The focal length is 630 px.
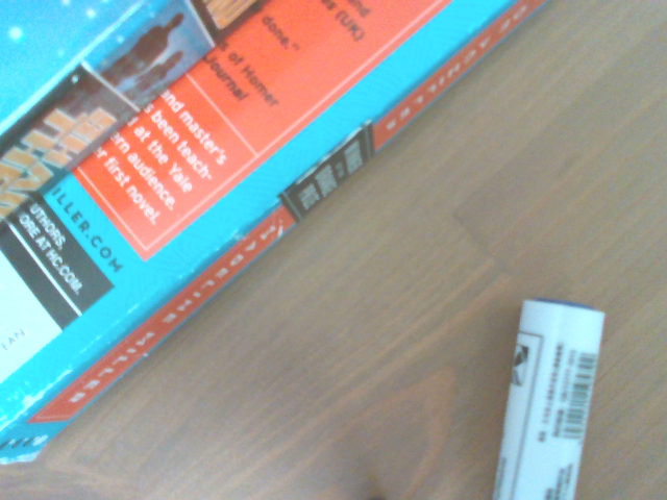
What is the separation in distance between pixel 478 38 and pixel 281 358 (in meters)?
0.083

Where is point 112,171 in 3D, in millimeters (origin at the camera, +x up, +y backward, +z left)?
(14, -119, 42)

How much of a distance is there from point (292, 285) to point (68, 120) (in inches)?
2.51

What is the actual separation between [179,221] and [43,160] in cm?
2.5

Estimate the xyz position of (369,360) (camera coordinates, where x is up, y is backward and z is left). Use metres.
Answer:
(-0.027, -0.148, -0.008)

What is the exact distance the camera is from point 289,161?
0.121m

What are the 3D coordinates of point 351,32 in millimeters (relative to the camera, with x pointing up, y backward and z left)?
(41, -123, -3)

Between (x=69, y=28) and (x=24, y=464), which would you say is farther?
(x=24, y=464)

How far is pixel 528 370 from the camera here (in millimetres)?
130

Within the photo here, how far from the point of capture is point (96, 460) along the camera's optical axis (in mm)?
145

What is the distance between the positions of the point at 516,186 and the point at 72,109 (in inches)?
3.89

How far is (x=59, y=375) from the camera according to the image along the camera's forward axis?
0.116m

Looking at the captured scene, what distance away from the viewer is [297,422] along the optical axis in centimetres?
14.6

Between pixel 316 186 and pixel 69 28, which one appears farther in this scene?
pixel 316 186

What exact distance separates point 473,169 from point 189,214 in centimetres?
7.0

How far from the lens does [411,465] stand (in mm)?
146

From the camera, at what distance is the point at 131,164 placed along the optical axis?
11.9 cm

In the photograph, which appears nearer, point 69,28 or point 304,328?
point 69,28

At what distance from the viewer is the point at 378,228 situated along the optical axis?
0.494 ft

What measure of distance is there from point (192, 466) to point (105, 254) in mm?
57

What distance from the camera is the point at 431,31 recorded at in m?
0.124
